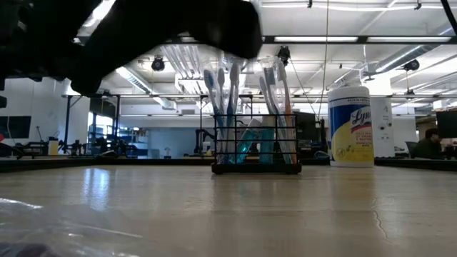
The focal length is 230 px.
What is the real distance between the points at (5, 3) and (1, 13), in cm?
1.9
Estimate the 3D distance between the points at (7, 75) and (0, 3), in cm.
11.7
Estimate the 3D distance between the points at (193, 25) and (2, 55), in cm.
43.9
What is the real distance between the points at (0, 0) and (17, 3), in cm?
2.2
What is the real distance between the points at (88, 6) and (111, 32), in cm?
2.3
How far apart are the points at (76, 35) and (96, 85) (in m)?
0.096
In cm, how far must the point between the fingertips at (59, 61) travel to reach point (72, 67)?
0.8
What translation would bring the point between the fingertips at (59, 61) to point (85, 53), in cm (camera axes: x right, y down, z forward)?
0.5, -0.6, 0.8
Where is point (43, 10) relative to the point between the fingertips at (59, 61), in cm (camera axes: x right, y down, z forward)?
0.3, -1.5, -1.2
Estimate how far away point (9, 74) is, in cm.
39.4
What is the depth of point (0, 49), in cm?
37.8
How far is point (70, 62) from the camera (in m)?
0.370
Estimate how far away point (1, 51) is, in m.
0.376
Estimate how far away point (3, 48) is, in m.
0.378
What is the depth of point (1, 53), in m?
0.375
